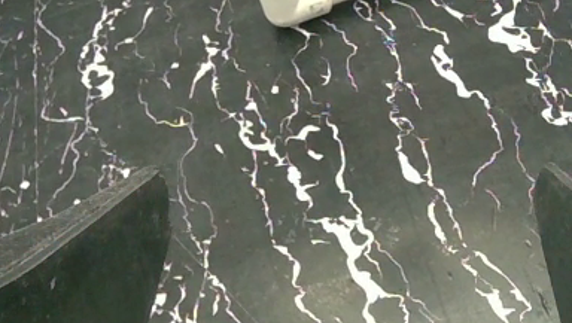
How far off is the table seen at (399, 107) from whoever took this picture, in cm? Digits only. Answer: 43.7
which is deeper point (130, 282) or point (146, 32) Answer: point (146, 32)
Not the pixel distance, the real one: how far is point (239, 182) from point (40, 237), in cm? Digits only. Answer: 33.2
